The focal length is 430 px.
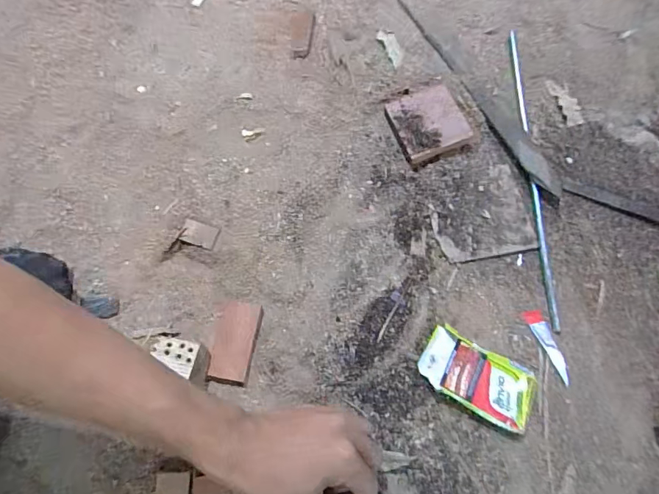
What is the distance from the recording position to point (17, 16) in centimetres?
60.4

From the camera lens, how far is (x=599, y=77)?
553 mm

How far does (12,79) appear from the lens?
551 millimetres

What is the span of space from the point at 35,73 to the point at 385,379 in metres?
0.57

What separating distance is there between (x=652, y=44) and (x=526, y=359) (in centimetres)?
48.0

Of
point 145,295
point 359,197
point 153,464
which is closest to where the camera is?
point 153,464

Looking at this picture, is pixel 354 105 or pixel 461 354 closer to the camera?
pixel 461 354

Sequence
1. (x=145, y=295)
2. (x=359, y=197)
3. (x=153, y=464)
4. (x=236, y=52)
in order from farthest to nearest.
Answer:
(x=236, y=52) → (x=359, y=197) → (x=145, y=295) → (x=153, y=464)

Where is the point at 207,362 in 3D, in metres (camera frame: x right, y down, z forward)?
(-0.119, 0.113, 0.422)

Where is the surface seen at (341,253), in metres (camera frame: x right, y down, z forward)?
(0.013, 0.007, 0.472)

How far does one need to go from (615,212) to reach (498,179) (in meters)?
0.13

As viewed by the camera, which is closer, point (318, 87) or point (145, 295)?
point (145, 295)

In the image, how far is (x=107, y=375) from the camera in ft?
0.92

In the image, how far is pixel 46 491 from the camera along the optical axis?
389 mm

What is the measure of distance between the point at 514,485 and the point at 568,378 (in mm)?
112

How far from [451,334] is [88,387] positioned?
1.045 ft

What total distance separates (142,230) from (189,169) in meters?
0.09

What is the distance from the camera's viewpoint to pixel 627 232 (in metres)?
0.48

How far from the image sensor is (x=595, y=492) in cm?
39.9

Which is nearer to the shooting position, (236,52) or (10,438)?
(10,438)

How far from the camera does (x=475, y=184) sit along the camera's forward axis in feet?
1.63

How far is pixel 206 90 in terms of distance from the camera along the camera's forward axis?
54.5cm

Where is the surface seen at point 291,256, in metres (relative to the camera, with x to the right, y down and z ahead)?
(-0.041, 0.011, 0.469)
